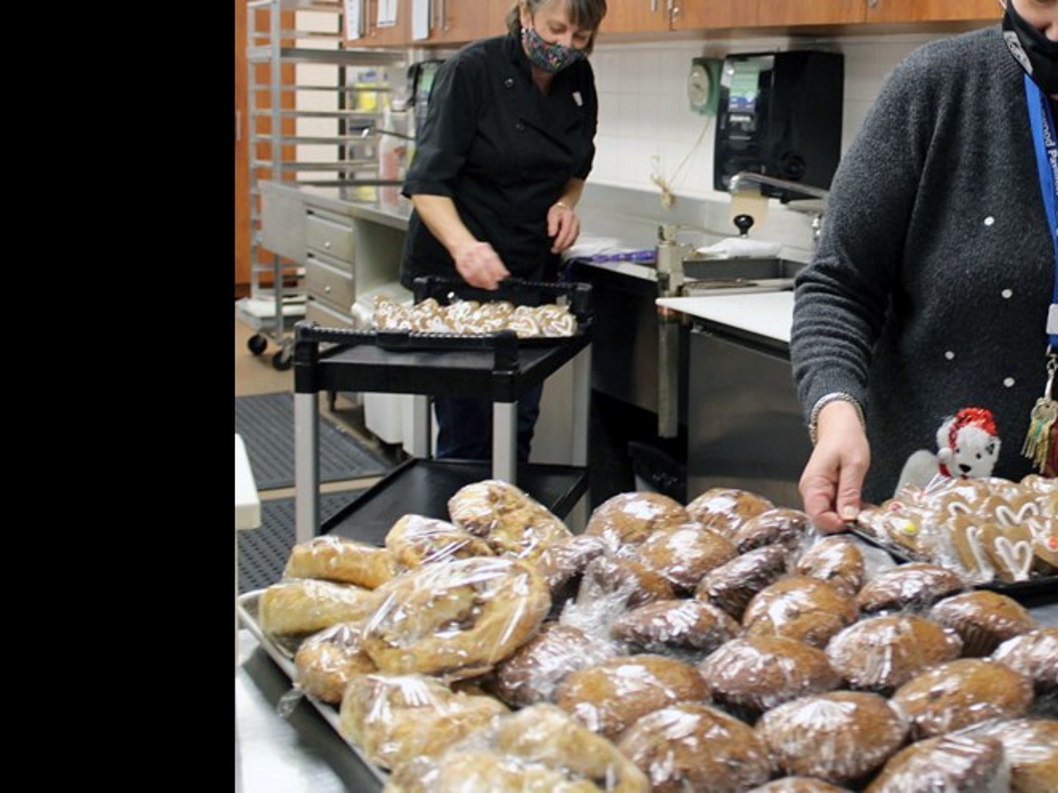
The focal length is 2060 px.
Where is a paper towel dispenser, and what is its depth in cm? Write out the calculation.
Location: (780, 117)
Edge pixels: (726, 191), (822, 51)
Apparent size = √((822 − 726)² + (191 − 51)²) = 170 px
Physical size ≈ 40.9 cm
Distance = focal length × physical size / apparent size = 2060 × 40.9 / 170 = 495.6 cm
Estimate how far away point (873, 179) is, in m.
2.44
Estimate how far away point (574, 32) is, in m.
4.16
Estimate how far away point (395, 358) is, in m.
3.38
